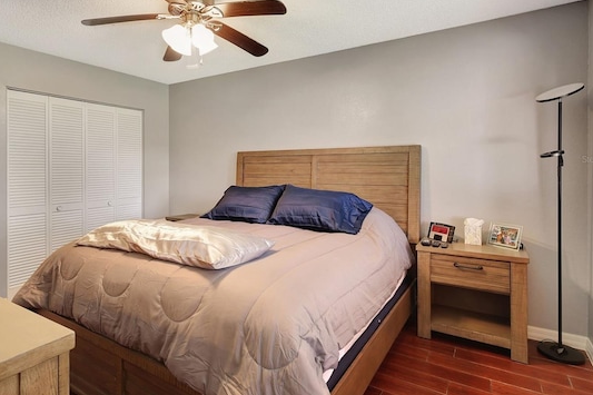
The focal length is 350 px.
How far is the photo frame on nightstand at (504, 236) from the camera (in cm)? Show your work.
Opposite edges: (487, 237), (522, 243)
Actual size: about 25.1 cm
Size in pixels = sqrt((522 - 487)^2 + (243 - 237)^2) = 36 px
Distance = focal length * actual size / size in pixels = 350 * 25.1 / 36 = 244.0 cm
